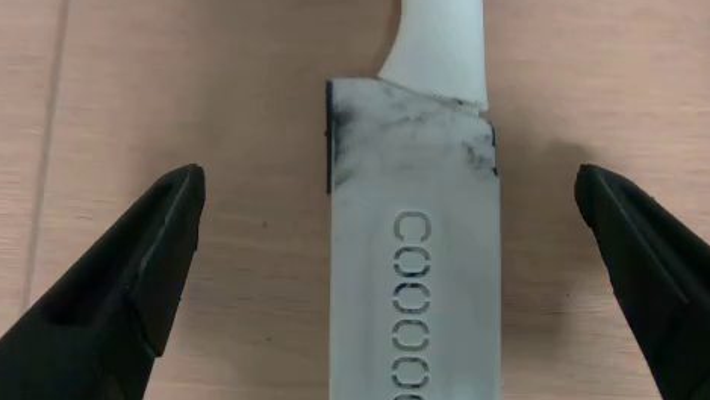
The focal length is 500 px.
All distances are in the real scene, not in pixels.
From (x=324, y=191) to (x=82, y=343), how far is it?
7.7cm

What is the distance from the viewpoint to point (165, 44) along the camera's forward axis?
149 mm

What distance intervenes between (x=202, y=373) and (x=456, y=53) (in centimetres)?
11.1

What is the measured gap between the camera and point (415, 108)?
5.17 inches

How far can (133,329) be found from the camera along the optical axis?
8.9 centimetres

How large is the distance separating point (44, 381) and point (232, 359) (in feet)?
0.226

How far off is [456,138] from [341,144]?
3.0cm

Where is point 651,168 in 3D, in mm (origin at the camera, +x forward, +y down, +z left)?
(141, -9, -85)

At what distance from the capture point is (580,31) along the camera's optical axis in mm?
148

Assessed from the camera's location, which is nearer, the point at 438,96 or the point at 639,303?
the point at 639,303

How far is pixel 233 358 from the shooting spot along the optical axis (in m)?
0.134

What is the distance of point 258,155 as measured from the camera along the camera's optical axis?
5.63 inches

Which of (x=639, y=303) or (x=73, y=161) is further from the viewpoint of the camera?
(x=73, y=161)

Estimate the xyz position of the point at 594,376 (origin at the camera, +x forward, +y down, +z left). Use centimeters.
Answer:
(13.2, 4.7, -6.4)

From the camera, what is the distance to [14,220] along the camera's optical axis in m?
0.141

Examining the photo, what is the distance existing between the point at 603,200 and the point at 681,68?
65mm

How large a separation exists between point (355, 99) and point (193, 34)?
58 mm

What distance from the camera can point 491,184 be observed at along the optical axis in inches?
5.12

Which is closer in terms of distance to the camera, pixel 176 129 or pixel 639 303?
pixel 639 303

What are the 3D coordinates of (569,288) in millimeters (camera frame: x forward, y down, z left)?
(136, 24, -59)

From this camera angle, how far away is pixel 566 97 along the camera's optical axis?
0.145 metres
